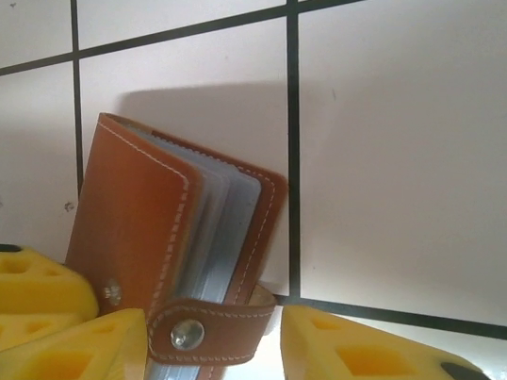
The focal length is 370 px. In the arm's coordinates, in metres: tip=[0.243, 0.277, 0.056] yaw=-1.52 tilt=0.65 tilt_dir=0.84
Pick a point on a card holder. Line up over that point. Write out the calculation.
Card holder: at (139, 232)
Going straight down, the gripper lands at: (238, 307)
Gap right in the image ≈ -0.028 m
Gap up in the image ≈ 0.021 m
Image right, in the arm's axes = (cos(yaw), sin(yaw)) = (cos(-1.52), sin(-1.52)) = (0.051, -0.999)
Image up, in the arm's axes = (-sin(yaw), cos(yaw)) = (0.999, 0.051)
Move = gap right × image right + gap up × image up = -0.028 × (0.051, -0.999) + 0.021 × (0.999, 0.051) = (0.020, 0.029) m
Target = tip + move = (0.243, 0.277) + (0.020, 0.029) = (0.263, 0.306) m
Distance to move = √(0.020² + 0.029²) = 0.035 m
Lined up to begin with (within 0.02 m)? 0.035 ≥ 0.02, so no
